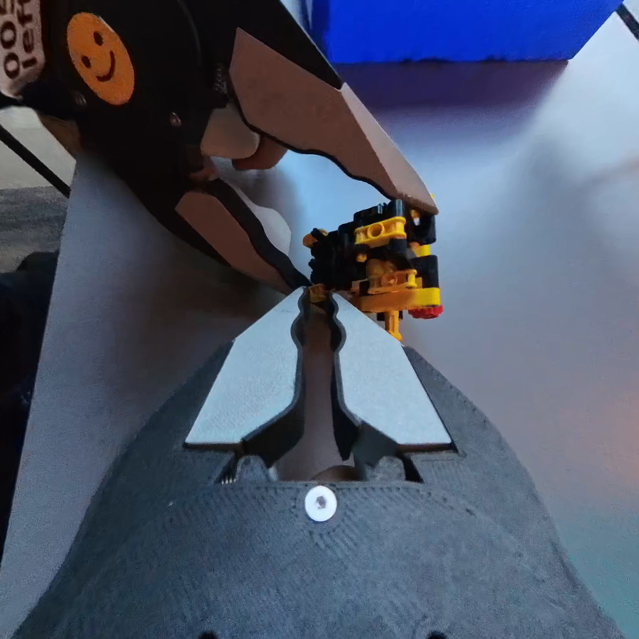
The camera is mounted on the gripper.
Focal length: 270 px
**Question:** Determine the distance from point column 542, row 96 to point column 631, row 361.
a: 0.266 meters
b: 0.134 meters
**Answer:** a: 0.266 meters

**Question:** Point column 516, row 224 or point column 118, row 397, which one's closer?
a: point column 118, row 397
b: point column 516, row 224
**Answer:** a: point column 118, row 397

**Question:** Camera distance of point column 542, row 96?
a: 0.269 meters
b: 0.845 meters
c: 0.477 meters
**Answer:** a: 0.269 meters

